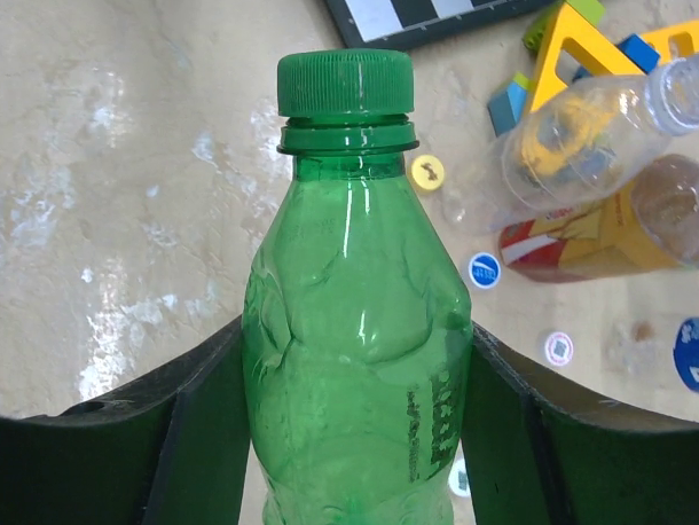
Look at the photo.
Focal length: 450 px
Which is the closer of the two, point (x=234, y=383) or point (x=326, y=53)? point (x=326, y=53)
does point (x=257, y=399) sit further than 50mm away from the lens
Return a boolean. True
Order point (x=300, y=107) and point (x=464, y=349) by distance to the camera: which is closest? point (x=300, y=107)
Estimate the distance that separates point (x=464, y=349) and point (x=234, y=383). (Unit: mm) 57
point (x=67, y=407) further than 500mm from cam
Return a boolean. False
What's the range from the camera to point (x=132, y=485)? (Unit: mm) 62
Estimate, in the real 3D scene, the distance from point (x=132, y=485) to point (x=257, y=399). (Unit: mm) 48
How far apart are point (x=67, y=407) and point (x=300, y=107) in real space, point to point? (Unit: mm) 288
